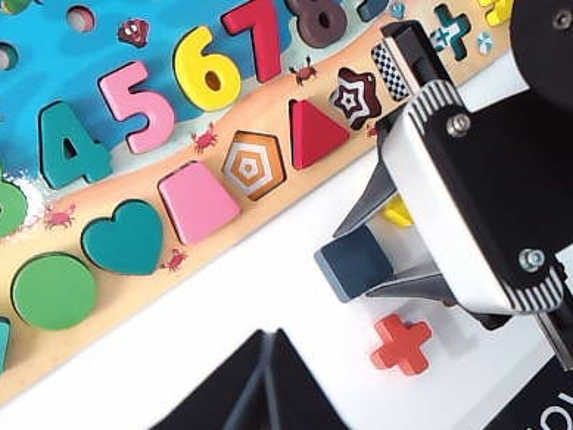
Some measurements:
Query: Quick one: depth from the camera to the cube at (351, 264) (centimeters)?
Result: approximately 35 centimeters
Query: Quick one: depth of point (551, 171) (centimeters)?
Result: approximately 21 centimeters
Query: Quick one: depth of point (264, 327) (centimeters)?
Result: approximately 34 centimeters
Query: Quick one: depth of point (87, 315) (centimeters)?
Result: approximately 30 centimeters
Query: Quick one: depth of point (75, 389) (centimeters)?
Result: approximately 31 centimeters
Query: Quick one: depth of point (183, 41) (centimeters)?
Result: approximately 33 centimeters
